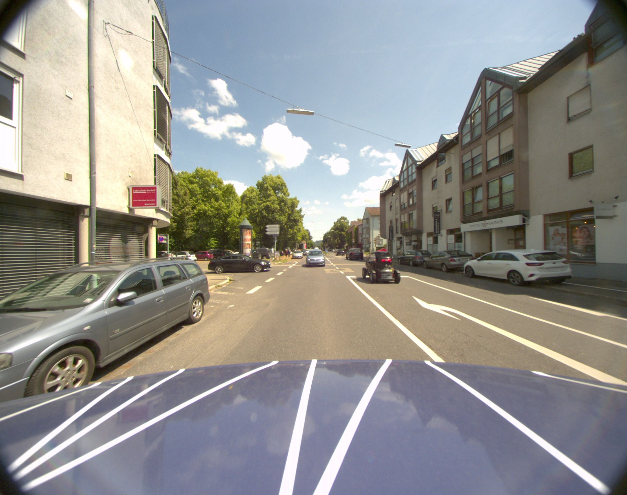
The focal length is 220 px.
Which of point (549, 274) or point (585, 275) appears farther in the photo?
point (585, 275)

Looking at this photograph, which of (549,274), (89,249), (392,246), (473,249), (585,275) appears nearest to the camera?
(89,249)

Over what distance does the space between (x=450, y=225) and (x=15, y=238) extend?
24.6 m

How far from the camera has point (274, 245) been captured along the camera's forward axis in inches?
1526

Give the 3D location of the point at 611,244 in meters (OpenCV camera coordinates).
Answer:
(12.62, -0.25, 9.36)

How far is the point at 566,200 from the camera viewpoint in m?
11.0

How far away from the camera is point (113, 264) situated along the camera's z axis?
751cm

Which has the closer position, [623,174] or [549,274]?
[549,274]

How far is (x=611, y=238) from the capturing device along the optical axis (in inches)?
369

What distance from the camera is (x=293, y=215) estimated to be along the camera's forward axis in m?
38.0

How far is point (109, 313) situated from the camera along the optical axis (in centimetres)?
286

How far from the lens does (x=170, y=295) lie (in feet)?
13.5

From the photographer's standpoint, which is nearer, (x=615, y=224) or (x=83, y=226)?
(x=83, y=226)

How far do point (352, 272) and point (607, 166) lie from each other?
1303cm

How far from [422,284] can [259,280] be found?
8671 millimetres

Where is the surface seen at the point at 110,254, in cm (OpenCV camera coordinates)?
(-692, 16, 748)

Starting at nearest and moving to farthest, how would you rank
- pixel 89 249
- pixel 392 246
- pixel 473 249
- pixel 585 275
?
pixel 89 249
pixel 585 275
pixel 473 249
pixel 392 246

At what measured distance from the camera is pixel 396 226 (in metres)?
32.7

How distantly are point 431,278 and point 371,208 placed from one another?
5351 cm

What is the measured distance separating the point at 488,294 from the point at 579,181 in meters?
7.88

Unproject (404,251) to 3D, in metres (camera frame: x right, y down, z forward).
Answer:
(12.18, 0.26, 29.96)

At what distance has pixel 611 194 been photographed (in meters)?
9.35

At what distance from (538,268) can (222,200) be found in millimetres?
44091
